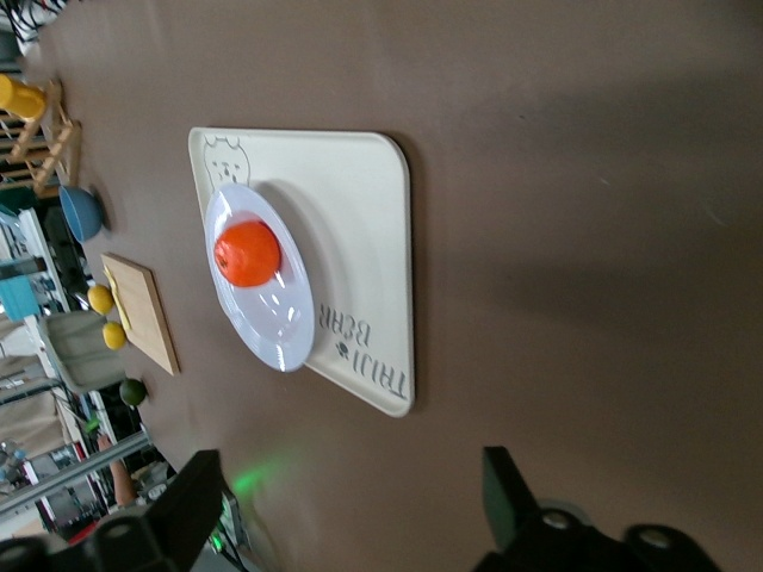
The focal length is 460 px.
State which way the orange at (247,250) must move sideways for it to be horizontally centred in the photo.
right
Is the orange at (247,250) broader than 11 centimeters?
no
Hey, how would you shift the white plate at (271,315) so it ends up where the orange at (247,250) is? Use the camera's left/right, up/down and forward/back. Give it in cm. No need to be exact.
left by 0 centimeters, then up by 7 centimeters, then back by 9 centimeters
